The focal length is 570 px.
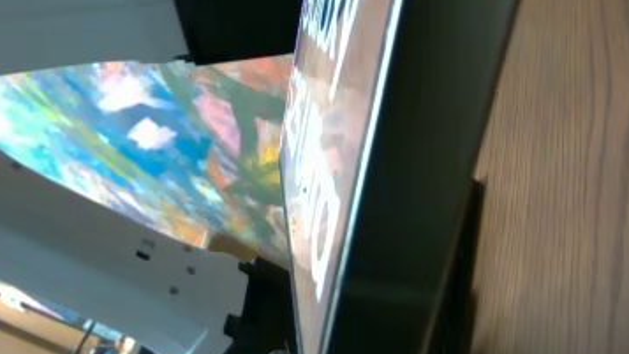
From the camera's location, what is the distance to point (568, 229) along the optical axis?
0.370 meters

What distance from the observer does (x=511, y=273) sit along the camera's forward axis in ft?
1.313

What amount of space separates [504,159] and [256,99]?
66.6cm

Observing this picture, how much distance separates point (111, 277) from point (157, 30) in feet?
0.499

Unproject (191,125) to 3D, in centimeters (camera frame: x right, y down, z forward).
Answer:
(-26.0, -10.7, 120.2)

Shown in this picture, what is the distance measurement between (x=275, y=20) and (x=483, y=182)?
0.328m

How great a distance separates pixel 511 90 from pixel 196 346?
0.358 meters

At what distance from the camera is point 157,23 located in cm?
21.3

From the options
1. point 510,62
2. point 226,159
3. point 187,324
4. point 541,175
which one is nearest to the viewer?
point 187,324

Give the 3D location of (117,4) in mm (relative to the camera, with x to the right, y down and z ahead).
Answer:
(-73, -64, 210)

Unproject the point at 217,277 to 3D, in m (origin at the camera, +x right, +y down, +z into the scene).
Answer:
(-0.058, 0.060, 0.343)

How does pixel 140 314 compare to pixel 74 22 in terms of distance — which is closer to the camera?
pixel 74 22

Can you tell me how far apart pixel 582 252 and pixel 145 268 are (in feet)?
0.854

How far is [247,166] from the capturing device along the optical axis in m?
1.273

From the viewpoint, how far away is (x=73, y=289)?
303mm

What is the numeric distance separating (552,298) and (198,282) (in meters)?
0.216

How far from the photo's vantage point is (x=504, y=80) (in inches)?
21.38

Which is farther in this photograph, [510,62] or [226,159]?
[226,159]

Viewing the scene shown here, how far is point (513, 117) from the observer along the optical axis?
1.619ft

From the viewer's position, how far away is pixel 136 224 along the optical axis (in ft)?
1.107

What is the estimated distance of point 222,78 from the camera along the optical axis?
1055mm

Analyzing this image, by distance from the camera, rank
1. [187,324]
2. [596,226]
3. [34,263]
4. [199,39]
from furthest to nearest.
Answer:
[596,226]
[187,324]
[34,263]
[199,39]

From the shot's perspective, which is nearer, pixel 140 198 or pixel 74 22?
pixel 74 22
